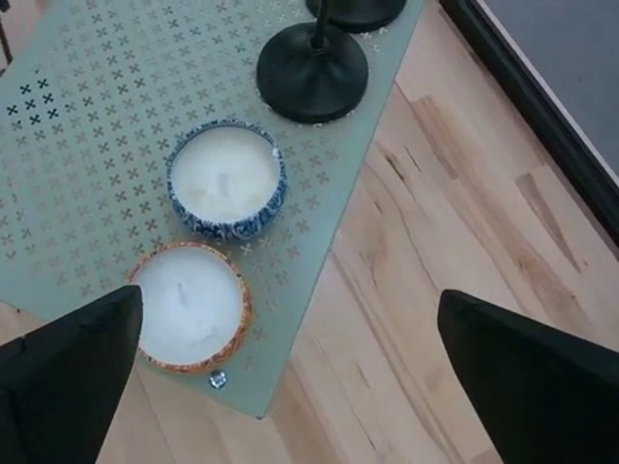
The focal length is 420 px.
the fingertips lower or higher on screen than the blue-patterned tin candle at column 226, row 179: lower
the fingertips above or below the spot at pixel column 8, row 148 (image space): below
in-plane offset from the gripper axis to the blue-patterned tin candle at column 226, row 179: 1.0 in to the left / 0.3 in up
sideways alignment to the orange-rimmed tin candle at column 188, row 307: 1.6 in to the left
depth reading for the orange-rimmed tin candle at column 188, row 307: 7.8 in
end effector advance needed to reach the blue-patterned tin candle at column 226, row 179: 4.4 in
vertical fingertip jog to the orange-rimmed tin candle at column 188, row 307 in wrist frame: 1.8 in down
